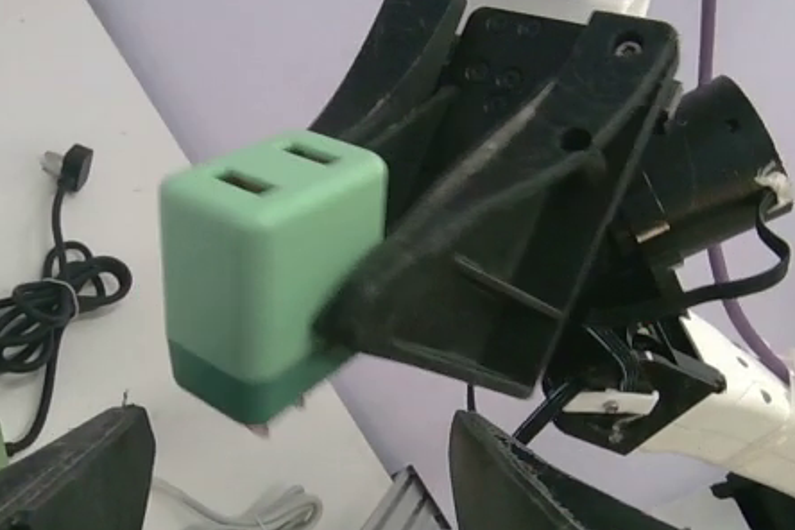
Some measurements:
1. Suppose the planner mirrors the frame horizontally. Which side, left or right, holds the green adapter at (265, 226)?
right
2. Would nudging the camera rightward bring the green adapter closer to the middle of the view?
no
